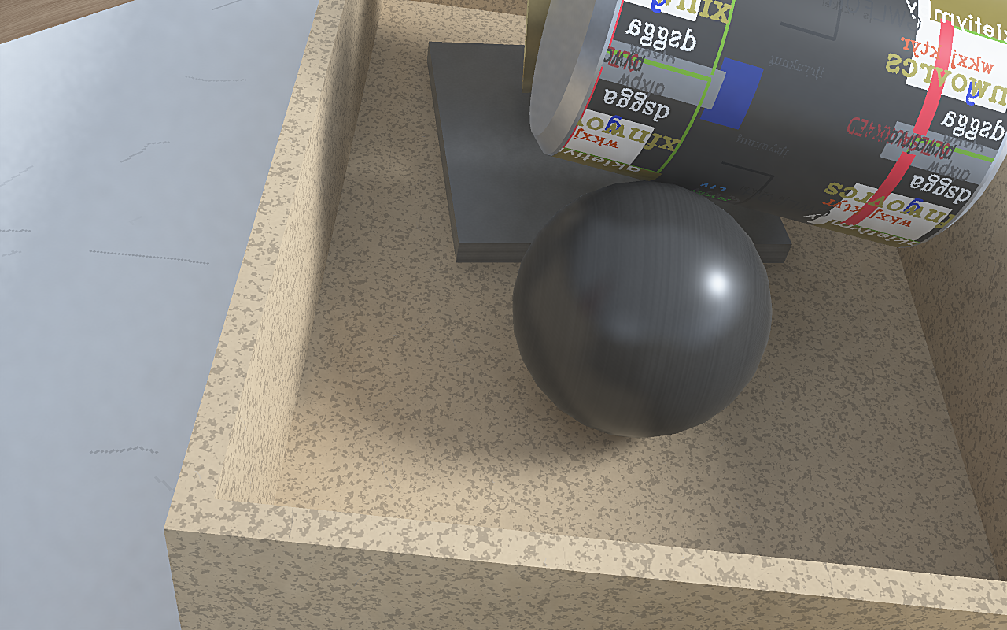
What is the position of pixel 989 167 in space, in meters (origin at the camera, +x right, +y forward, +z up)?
(0.119, 0.267, 0.036)

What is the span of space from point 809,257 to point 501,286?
0.347 feet

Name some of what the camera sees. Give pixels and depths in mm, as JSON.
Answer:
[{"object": "ball", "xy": [642, 309], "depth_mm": 252}]

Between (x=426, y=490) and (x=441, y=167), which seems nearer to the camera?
(x=426, y=490)

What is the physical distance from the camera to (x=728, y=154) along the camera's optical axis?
26.6 centimetres

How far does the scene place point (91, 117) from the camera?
0.366 metres

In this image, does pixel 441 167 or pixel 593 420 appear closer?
pixel 593 420

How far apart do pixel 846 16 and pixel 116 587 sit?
0.215m

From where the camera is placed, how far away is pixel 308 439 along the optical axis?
28.4 centimetres

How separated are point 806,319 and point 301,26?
0.721 feet

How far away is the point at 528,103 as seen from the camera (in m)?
0.384

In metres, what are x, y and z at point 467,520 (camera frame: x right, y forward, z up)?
(-0.009, 0.273, -0.051)

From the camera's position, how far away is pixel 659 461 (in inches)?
11.57

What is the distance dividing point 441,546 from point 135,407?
0.135m

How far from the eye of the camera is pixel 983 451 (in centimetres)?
29.8

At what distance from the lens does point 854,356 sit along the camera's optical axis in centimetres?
33.1

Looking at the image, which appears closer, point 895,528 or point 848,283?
point 895,528

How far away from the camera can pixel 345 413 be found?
29.1cm
